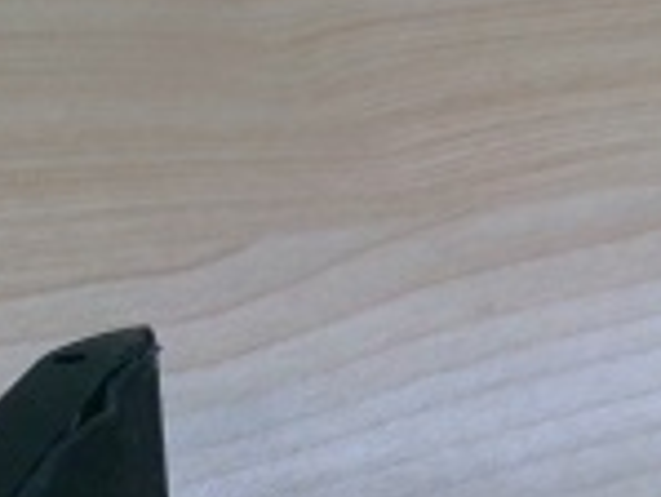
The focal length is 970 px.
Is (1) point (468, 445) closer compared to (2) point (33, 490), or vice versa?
(2) point (33, 490)

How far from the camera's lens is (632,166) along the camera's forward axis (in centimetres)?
18.7

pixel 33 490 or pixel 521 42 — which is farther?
pixel 521 42

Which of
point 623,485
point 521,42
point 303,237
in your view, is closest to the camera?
point 623,485

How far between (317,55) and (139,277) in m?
0.063

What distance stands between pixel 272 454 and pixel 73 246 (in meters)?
0.050

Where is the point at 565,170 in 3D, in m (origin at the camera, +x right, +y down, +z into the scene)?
(0.045, -0.015, 0.185)

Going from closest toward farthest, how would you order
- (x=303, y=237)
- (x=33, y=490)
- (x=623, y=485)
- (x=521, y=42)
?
(x=33, y=490)
(x=623, y=485)
(x=303, y=237)
(x=521, y=42)

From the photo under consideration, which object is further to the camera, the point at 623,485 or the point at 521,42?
the point at 521,42

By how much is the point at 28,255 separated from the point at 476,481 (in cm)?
8.1

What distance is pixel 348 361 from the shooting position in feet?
0.506

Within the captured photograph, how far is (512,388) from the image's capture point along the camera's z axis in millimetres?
154

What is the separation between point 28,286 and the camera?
0.157 metres

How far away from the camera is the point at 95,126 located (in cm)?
18.0

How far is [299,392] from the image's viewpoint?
0.491 feet

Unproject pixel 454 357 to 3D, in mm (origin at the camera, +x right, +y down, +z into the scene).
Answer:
(20, 18, 156)

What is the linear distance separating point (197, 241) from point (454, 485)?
60mm

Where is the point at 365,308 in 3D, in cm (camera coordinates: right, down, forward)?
(0.6, 1.0, 16.1)

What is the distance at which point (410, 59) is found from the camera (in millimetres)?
199

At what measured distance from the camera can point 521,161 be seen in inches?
7.29

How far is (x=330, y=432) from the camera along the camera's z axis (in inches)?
5.75

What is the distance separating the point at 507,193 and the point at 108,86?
0.077 metres

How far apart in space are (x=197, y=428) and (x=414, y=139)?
73 millimetres
